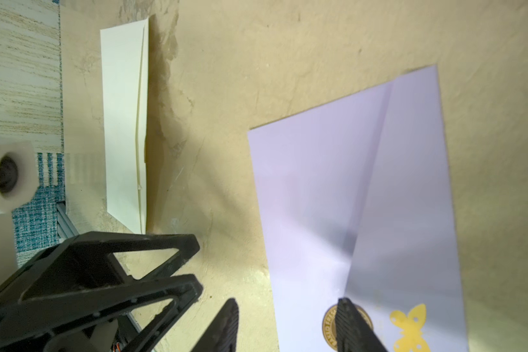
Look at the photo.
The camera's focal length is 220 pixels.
Getting the TCP in line with the round gold seal takes 25 millimetres to the right and 44 millimetres down.
Getting the TCP in line with the gold butterfly takes 63 millimetres to the right and 24 millimetres down.
Only counting the approach direction, the round gold seal is forward of the fingertip plane by 23 millimetres.
